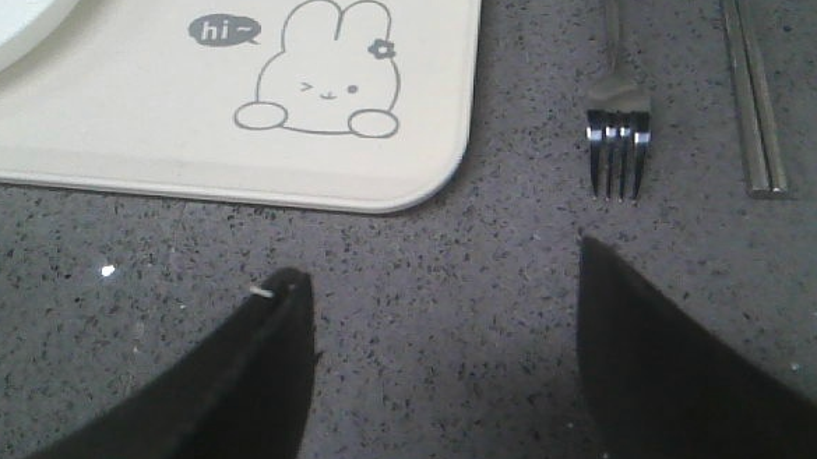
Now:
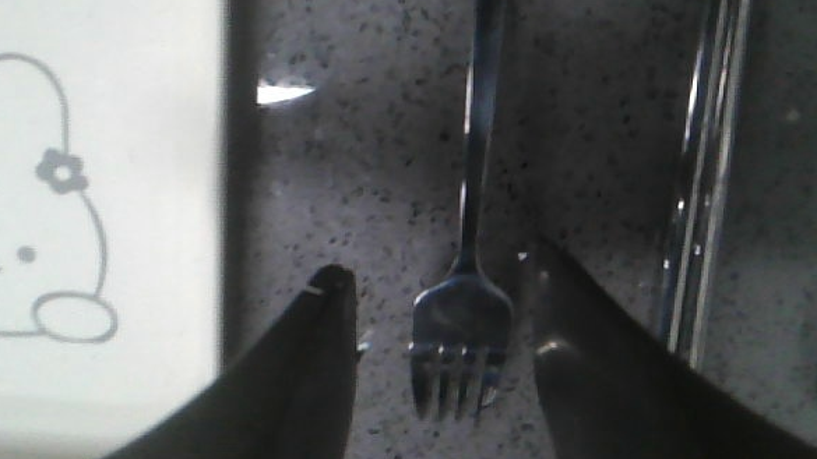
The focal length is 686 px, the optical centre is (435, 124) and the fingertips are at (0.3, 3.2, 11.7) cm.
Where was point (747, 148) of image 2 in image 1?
[766, 41]
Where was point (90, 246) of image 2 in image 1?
[390, 84]
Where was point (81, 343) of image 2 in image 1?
[374, 138]
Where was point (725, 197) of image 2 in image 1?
[761, 56]
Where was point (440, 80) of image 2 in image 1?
[586, 14]
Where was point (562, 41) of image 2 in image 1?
out of view
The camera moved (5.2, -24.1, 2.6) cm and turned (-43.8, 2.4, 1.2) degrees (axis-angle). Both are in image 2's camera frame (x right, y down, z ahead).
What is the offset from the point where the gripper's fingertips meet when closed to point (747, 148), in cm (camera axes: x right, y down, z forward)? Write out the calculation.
In image 1: (766, 41)
Lens distortion: small
Corrected for the turn = (766, 41) rotated by (43.8, -2.4, -1.2) degrees = (894, -713)
Shift in y = -713 - 148 = -861 px
Pixels from centre = -713 - 124 = -837 px
Depth = (focal length * move down - pixels from centre * move ahead) / shift = (686 * (-24.1) - (-837) * 2.6) / (-861) = (-16532.6 - (-2176.2)) / (-861) = -14356.4 / (-861) = 16.7 cm
Right of the camera = (x - centre x) * depth / focal length = (747 - 435) * 16.7 / 686 = 7.6 cm
Down from the camera = (y - centre y) * depth / focal length = (148 - 124) * 16.7 / 686 = 0.6 cm
From the fingertips = (right, down, depth) - fingertips = (7.6, 0.6, 16.7) - (0.3, 3.2, 11.7) = (7.3, -2.6, 5.0) cm
Between the fingers? no
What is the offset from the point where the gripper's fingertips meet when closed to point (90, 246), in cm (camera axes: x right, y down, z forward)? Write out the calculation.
In image 1: (390, 84)
Lens distortion: small
Corrected for the turn = (390, 84) rotated by (43.8, -2.4, -1.2) degrees = (323, -615)
Shift in y = -615 - 246 = -861 px
Pixels from centre = -615 - 124 = -739 px
Depth = (focal length * move down - pixels from centre * move ahead) / shift = (686 * (-24.1) - (-739) * 2.6) / (-861) = (-16532.6 - (-1921.4)) / (-861) = -14611.2 / (-861) = 17.0 cm
Right of the camera = (x - centre x) * depth / focal length = (90 - 435) * 17.0 / 686 = -8.5 cm
Down from the camera = (y - centre y) * depth / focal length = (246 - 124) * 17.0 / 686 = 3.0 cm
From the fingertips = (right, down, depth) - fingertips = (-8.5, 3.0, 17.0) - (0.3, 3.2, 11.7) = (-8.8, -0.2, 5.3) cm
Between the fingers? no
